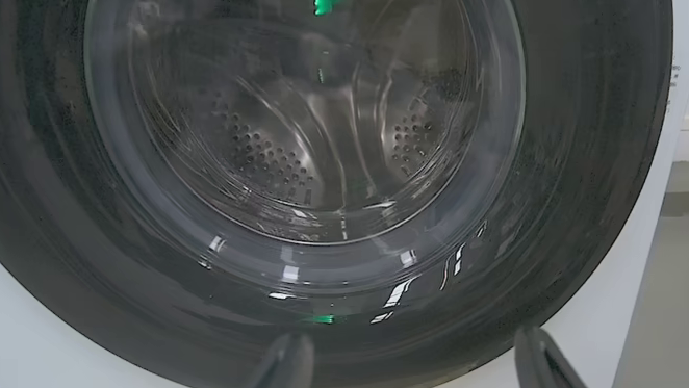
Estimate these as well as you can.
the spot at pixel (x=576, y=25) or the spot at pixel (x=142, y=317) nearer to camera
=> spot at pixel (x=576, y=25)
Compare the depth of the spot at pixel (x=173, y=172) and the spot at pixel (x=617, y=136); which is closer to the camera?
=> spot at pixel (x=617, y=136)
Find the depth of the spot at pixel (x=218, y=274). Measure in mm. No need to be exact. Digits only.
=> 414
From where this photo was taken, how far away is the spot at pixel (x=77, y=380)? Measure in mm. No need to be exact. Digits only.
=> 445
How far from the camera would you say the spot at pixel (x=622, y=178) is? Measure in mm. No need to be exact. Digits only.
=> 344
